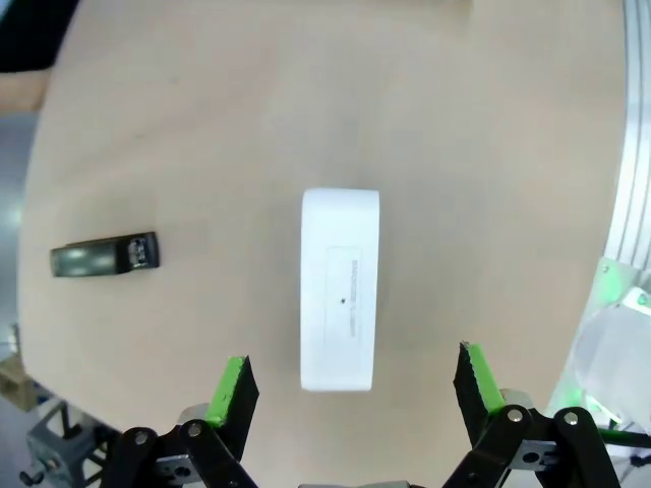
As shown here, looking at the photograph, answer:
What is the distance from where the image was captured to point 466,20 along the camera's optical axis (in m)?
0.300

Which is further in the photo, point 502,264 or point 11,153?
point 11,153

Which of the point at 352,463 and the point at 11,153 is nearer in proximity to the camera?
the point at 352,463

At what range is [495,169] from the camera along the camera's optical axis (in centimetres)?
30.7

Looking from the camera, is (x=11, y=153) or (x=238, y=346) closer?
(x=238, y=346)

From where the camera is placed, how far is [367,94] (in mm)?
301

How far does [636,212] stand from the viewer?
37.5 cm

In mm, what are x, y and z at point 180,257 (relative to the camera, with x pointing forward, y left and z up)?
(297, 115, -5)

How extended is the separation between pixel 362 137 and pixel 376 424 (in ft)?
0.825

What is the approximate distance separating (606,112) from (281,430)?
1.455 ft

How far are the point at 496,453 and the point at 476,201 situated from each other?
0.269 m

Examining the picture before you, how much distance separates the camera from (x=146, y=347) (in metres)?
0.295

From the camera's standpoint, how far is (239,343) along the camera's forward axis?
298 mm

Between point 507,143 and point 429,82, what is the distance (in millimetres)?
93

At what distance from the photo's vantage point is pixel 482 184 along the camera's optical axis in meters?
0.307

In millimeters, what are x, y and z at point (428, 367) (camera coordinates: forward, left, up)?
(304, -98, -102)

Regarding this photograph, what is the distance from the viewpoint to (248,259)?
0.981 ft

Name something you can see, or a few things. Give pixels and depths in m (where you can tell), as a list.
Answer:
- box (342, 289)
- stapler (105, 256): 0.281 m
